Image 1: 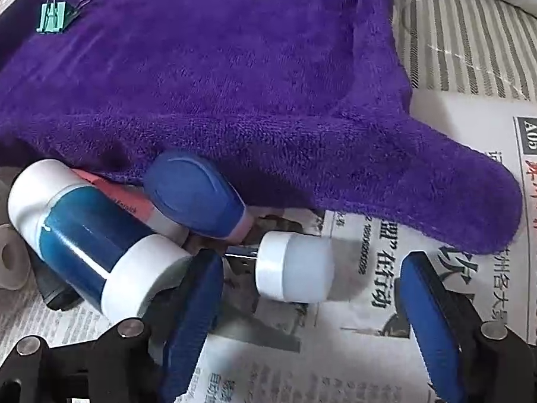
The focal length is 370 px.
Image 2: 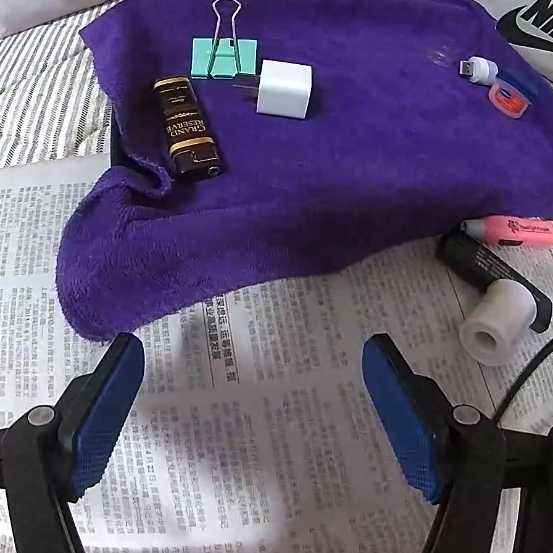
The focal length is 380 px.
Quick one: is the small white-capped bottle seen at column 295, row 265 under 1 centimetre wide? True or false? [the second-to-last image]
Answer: false
